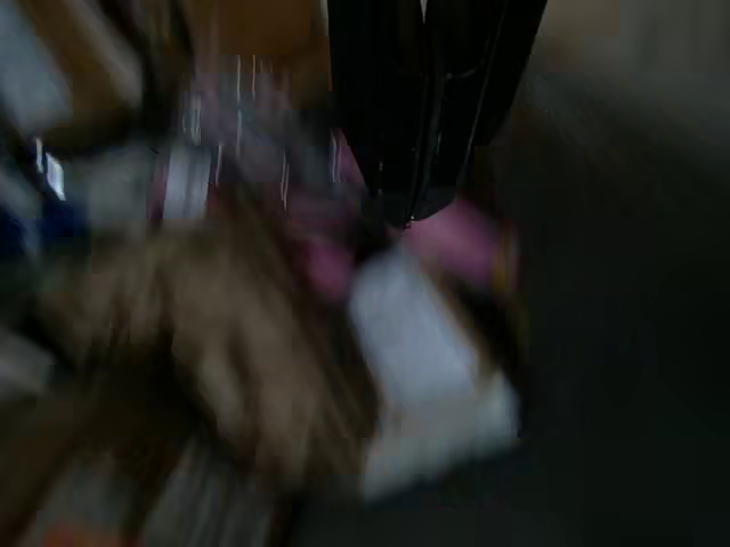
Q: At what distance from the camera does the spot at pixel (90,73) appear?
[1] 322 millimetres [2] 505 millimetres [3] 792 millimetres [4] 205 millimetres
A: 3
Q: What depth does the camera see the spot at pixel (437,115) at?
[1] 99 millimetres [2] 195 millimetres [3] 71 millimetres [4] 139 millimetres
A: 3
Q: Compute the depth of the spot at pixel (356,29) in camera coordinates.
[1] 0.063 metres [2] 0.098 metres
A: 1
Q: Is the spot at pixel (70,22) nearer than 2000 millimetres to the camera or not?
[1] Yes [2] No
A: 1
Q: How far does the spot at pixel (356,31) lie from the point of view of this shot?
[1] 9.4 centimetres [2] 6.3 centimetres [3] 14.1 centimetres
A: 2
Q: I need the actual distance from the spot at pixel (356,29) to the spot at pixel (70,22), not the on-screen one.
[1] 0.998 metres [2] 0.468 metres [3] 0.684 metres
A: 1
